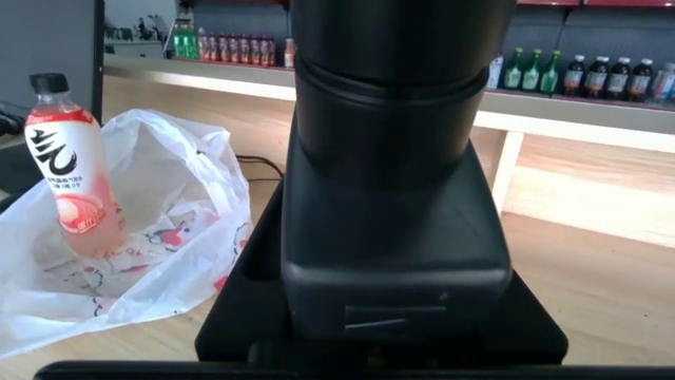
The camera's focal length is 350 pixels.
1. Assess if the spot at pixel (357, 159) is at a larger distance from the camera than the spot at pixel (594, 317). Answer in JSON.
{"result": false}
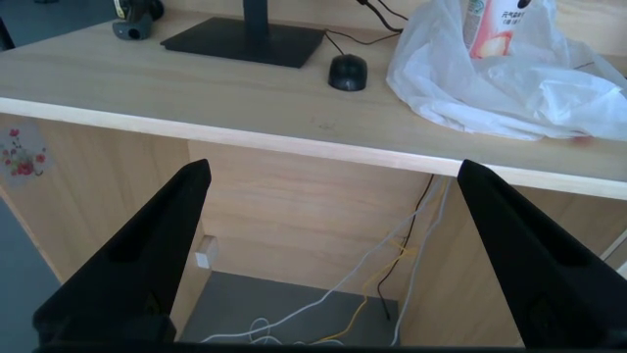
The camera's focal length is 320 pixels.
2. Assess if the spot at pixel (75, 175) is at a larger distance from the camera than the spot at pixel (157, 76). Answer in JSON.
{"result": true}
